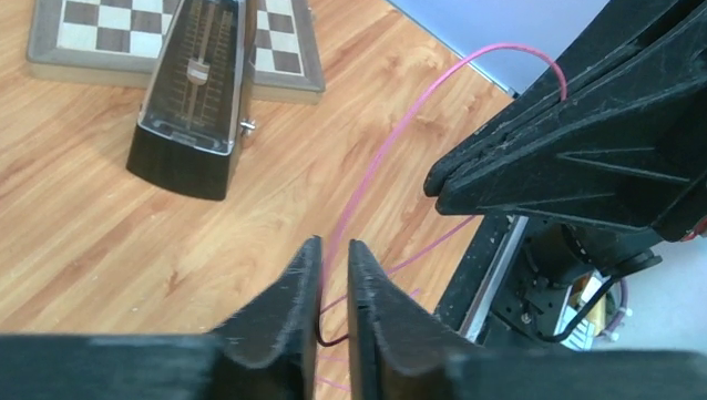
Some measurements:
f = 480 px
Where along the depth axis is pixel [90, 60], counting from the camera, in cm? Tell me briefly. The distance from the camera to pixel [90, 60] is 43.4 centimetres.
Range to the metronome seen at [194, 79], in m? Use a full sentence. The metronome seen at [194, 79] appears at a camera distance of 0.342 metres.
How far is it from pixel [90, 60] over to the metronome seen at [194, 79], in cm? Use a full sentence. The real-world distance between pixel [90, 60] and the metronome seen at [194, 79] is approximately 16.5 centimetres.
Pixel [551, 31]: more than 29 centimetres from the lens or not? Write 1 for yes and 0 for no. 1
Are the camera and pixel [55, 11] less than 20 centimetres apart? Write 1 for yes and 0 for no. 0
